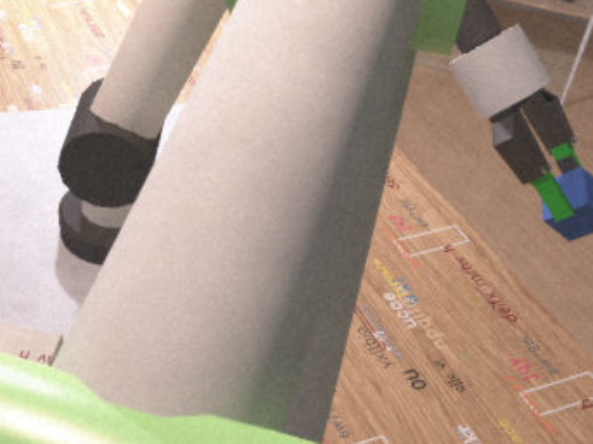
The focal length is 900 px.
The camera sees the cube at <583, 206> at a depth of 86.9 centimeters.
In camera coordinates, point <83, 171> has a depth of 82.7 centimeters.
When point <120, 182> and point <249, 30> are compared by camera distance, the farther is point <120, 182>.
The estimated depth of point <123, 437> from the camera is 23.7 centimeters.
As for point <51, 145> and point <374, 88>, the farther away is point <51, 145>.
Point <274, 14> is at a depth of 36.1 centimeters.
